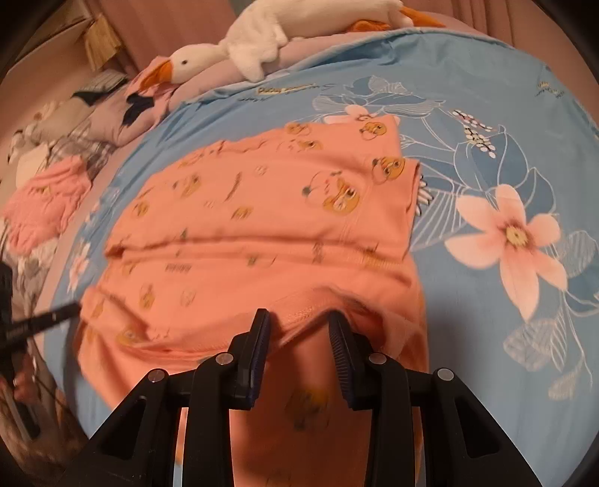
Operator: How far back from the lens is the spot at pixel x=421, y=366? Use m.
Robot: 0.096 m
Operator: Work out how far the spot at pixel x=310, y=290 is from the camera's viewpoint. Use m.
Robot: 0.127 m
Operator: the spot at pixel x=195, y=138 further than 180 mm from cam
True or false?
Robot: True
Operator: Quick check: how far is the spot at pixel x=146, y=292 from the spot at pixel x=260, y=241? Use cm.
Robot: 12.4 cm
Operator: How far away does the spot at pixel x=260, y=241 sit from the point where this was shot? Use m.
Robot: 0.163 m
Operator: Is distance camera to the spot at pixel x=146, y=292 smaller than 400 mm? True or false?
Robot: True
